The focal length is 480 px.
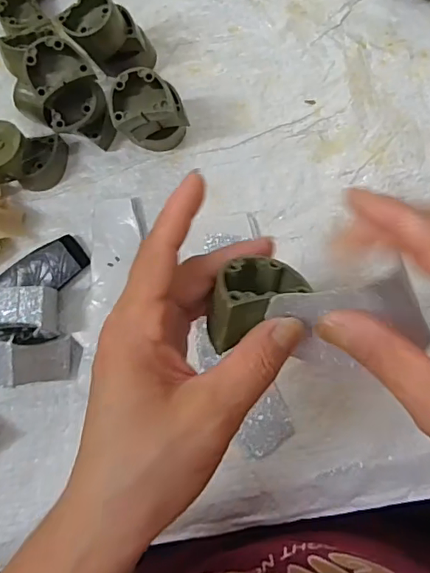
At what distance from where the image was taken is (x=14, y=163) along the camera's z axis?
14.56 inches

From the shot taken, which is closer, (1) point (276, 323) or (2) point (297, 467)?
(1) point (276, 323)

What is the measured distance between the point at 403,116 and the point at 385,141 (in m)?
0.030

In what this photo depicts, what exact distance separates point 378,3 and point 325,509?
0.413 m

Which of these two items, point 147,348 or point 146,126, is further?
point 146,126

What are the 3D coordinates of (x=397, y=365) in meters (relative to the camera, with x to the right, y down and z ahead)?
(0.077, 0.031, 0.210)

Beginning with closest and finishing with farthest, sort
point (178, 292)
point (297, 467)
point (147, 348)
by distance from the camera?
1. point (147, 348)
2. point (178, 292)
3. point (297, 467)

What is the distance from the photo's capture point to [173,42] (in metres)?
0.409

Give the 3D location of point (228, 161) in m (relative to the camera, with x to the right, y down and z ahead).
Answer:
(0.011, -0.107, 0.397)

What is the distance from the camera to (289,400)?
0.372m

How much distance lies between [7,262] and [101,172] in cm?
10.4

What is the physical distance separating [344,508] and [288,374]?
9.1 centimetres

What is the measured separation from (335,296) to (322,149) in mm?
195

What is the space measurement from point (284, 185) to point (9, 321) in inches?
8.93

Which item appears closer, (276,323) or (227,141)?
(276,323)

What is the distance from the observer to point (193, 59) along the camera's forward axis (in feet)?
1.336

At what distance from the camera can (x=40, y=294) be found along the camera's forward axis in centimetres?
35.1

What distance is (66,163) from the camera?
1.357 feet

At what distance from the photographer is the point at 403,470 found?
1.159 ft

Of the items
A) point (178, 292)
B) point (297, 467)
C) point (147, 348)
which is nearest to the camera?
point (147, 348)

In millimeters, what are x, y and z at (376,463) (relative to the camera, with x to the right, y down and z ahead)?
(112, 116, 357)

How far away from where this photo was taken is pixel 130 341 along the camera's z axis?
20.9cm

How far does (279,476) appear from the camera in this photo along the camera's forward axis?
0.365 meters
